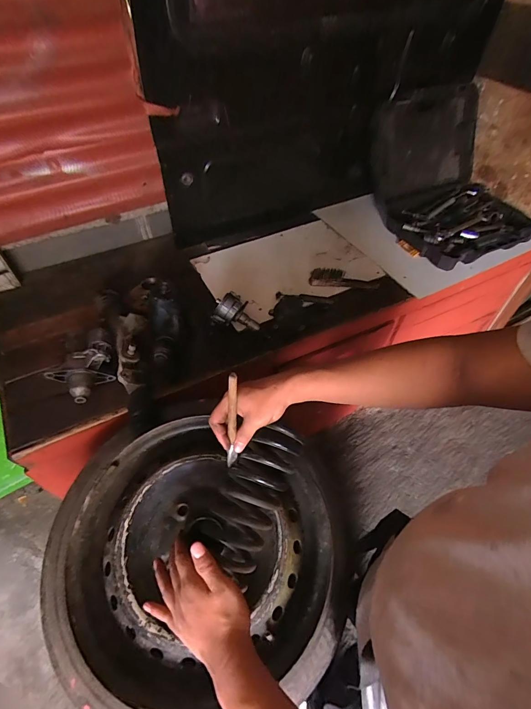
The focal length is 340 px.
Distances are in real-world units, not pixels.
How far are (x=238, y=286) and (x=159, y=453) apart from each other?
1.911 feet

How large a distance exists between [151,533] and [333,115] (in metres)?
1.279

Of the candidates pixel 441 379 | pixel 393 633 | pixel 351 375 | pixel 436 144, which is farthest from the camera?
pixel 436 144

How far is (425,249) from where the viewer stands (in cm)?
110.8

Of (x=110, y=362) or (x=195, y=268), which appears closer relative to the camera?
(x=110, y=362)

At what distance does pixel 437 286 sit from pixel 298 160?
1.932 ft

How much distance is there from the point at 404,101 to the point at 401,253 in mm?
444

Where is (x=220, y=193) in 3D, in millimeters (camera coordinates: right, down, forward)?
(-157, -564, 1203)

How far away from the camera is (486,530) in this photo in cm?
25.1

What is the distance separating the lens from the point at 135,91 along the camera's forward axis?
2.653ft

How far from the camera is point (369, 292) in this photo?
40.47 inches

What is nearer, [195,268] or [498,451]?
[195,268]

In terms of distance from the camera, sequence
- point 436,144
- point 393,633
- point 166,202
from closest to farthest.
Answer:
point 393,633, point 166,202, point 436,144

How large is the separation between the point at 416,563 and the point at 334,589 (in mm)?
924

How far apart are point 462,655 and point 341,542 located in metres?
1.036

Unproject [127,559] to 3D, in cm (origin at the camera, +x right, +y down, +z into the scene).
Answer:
(-19.8, 29.5, 49.0)

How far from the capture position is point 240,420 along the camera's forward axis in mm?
472

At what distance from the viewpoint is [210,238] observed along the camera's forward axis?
3.765 feet

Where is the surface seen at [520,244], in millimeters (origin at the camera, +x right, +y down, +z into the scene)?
(834, -357, 1122)

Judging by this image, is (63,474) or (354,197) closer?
(63,474)

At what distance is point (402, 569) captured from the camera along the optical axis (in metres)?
0.328

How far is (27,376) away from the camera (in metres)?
0.817

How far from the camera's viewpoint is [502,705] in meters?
0.189
